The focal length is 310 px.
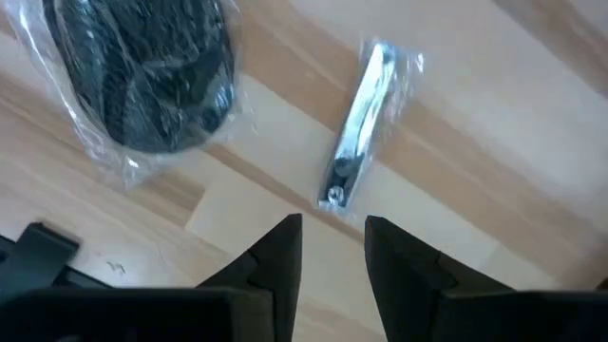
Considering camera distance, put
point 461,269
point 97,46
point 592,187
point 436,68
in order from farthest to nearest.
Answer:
1. point 592,187
2. point 436,68
3. point 97,46
4. point 461,269

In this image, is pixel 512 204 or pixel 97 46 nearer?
pixel 97 46

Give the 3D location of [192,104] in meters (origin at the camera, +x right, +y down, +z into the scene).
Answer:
(-0.050, -0.030, 0.138)

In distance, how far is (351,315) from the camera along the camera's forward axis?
186 mm

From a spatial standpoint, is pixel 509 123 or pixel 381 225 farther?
pixel 509 123

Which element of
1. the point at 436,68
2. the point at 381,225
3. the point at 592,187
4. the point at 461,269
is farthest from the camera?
the point at 592,187

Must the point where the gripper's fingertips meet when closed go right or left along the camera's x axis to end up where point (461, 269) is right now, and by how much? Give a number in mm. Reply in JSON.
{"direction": "right", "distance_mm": 24}

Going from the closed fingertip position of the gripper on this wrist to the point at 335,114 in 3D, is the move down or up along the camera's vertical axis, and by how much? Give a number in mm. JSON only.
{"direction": "up", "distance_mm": 47}

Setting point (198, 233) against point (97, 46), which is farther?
point (198, 233)

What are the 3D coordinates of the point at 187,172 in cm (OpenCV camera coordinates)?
(-5.9, 0.0, 15.6)

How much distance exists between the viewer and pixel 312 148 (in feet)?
0.511

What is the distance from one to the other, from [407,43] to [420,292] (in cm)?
11.8

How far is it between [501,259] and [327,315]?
108 mm

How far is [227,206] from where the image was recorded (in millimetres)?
163

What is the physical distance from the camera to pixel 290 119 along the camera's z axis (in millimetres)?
151

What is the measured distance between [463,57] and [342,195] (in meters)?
0.088

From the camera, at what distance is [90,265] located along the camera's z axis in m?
0.169

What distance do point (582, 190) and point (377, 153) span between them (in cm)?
11.9

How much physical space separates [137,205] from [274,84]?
0.095m

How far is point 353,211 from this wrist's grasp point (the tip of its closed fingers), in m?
0.060

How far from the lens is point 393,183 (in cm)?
16.3

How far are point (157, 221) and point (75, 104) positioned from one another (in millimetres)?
68

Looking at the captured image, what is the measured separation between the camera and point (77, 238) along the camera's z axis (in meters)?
0.164

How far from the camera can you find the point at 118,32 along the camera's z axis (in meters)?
0.125

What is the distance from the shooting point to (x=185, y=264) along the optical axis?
0.563 feet

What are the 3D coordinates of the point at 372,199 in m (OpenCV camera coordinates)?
(0.037, 0.014, 0.165)

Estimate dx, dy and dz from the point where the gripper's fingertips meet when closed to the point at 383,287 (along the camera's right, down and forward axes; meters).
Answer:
(0.012, 0.014, -0.023)
